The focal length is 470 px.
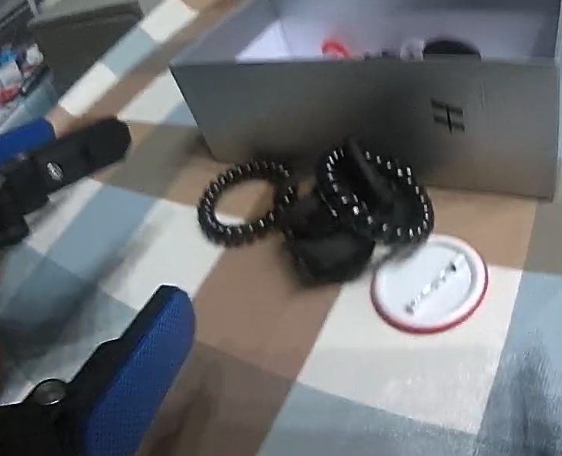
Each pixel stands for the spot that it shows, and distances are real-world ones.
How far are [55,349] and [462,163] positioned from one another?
0.687 ft

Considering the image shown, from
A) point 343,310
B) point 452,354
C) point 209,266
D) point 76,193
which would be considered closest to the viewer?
point 452,354

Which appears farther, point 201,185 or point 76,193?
point 76,193

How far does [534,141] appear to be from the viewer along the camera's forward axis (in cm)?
14.8

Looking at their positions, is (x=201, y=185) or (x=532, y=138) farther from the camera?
(x=201, y=185)

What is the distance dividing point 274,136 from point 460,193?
9.1 cm

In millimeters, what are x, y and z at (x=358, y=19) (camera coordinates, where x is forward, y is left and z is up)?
(253, -42, 121)

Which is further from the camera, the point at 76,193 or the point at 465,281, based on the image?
the point at 76,193

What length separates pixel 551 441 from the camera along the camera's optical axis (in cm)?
11.2

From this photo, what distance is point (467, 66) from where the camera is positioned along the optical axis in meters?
0.14

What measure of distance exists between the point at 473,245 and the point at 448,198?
0.090 feet

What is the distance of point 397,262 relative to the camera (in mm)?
175

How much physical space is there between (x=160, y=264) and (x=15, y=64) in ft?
3.42

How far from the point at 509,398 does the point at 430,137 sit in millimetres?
101

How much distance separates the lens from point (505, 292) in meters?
0.15

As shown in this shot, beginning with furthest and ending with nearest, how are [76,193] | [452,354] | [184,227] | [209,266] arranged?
[76,193], [184,227], [209,266], [452,354]

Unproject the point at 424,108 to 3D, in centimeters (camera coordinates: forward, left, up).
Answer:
(16.3, -5.2, 4.4)

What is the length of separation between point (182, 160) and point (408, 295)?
17.2cm

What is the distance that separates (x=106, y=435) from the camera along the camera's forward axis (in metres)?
0.08

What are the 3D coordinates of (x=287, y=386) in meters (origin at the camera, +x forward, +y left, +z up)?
(0.161, 0.000, -0.056)

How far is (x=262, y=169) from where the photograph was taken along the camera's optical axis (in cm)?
23.7

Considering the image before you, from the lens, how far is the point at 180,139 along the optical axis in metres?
0.30

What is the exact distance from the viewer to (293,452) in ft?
0.47
